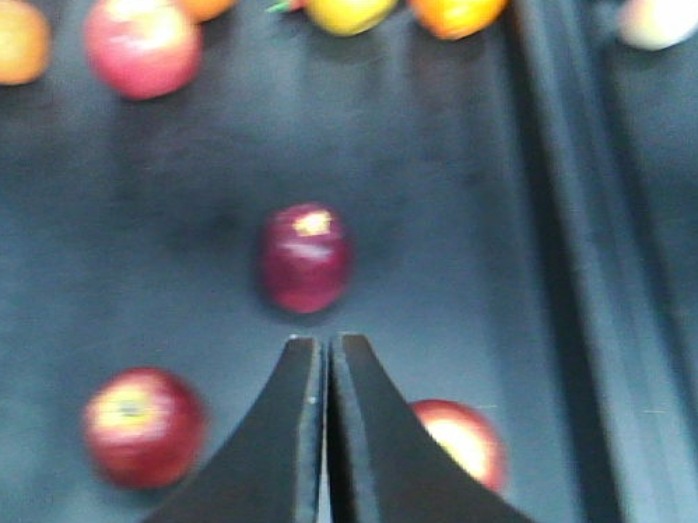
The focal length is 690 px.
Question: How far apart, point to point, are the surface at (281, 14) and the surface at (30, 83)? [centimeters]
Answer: Around 25.6 cm, point to point.

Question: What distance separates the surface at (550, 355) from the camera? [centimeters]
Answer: Its depth is about 54.8 cm.

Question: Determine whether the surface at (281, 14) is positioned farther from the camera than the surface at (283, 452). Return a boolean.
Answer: true

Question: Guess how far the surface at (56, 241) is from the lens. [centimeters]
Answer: Looks like 55.7 cm.

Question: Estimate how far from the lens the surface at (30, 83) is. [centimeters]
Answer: Maybe 63.0 cm.

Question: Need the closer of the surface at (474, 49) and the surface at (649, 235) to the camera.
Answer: The surface at (649, 235).

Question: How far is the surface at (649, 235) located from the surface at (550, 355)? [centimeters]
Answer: Somewhere around 15.1 cm.

